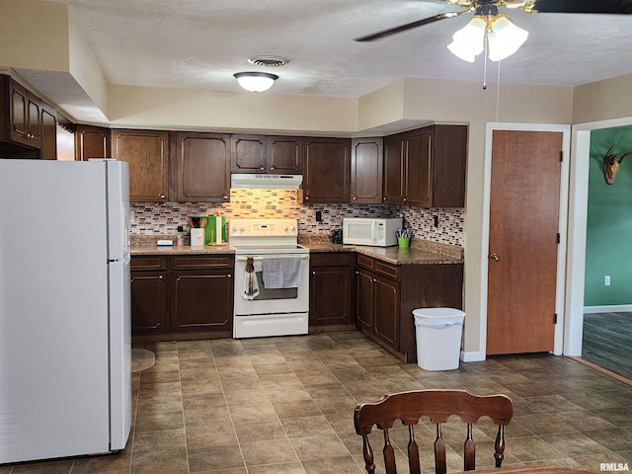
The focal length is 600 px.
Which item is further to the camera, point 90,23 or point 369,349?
point 369,349

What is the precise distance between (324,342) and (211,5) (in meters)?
3.53

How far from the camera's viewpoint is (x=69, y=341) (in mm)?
3129

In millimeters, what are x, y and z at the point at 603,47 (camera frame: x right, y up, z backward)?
(1781, 1170, -3707)

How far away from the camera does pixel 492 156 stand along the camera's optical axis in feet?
16.7

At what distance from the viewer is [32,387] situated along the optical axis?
121 inches

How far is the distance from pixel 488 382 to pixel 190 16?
10.9 feet

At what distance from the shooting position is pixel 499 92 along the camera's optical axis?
5.04 metres

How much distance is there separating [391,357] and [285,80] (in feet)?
8.32

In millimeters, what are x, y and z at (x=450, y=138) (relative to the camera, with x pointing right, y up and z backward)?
(1135, 827, -5043)

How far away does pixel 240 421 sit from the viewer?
3.78 meters

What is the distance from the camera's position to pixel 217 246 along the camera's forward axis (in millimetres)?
6031

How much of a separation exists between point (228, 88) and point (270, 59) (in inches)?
53.9

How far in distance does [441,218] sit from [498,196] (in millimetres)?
651

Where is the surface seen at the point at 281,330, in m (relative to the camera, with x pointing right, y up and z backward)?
(-0.34, -0.92, -5.89)

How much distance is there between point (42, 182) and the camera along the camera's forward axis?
304 cm

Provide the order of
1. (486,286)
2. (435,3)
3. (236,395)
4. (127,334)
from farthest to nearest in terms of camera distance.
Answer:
1. (486,286)
2. (236,395)
3. (127,334)
4. (435,3)

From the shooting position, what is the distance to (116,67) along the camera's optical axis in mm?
4574

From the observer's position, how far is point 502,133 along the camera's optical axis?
5094 millimetres

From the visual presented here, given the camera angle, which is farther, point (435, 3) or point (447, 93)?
point (447, 93)

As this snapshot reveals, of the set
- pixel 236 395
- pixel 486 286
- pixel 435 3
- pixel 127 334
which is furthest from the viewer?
pixel 486 286

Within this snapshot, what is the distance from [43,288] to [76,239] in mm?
300

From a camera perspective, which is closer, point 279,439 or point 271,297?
point 279,439
